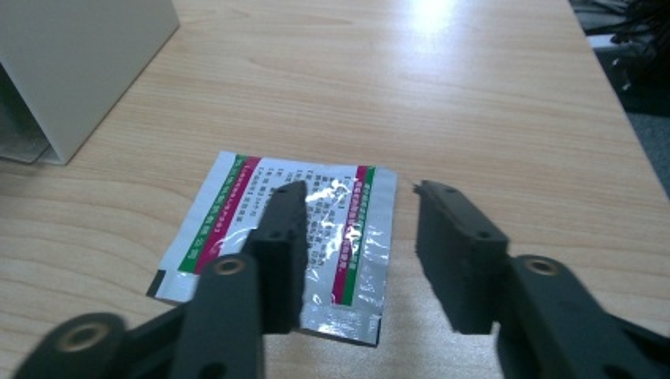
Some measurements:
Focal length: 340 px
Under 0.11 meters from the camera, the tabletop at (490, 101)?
No.
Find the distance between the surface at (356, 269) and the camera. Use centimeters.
Around 12.4 centimeters.
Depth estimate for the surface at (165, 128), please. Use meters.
Around 0.175 meters.
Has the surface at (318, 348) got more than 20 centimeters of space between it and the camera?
No.
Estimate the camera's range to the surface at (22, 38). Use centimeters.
Around 13.5 centimeters.
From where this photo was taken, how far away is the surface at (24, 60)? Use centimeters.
Around 13.7 centimeters.
